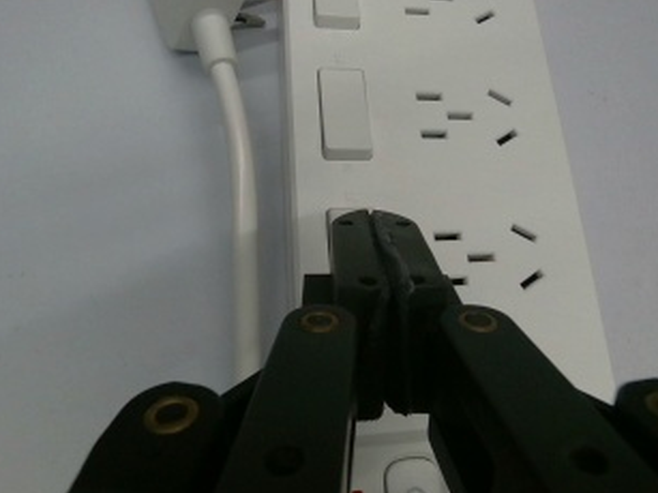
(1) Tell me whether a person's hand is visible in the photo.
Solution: No, there is no person's hand in view.
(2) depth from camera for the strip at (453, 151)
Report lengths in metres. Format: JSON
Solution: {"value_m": 0.138}
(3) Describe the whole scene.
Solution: A black gripper with its jaws closed reaches over a white power strip that has sockets and rocker switches. A white cable runs along the left side of the strip, with part of a white plug or adapter at the top. Everything rests on a plain, pale surface.
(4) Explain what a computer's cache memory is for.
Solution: Cache memory keeps frequently used data close to the processor so it can be reached faster than from main memory.
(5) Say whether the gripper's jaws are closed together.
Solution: Yes, the tips of the gripper's jaws are pressed together.
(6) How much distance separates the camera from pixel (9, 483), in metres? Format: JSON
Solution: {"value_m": 0.122}
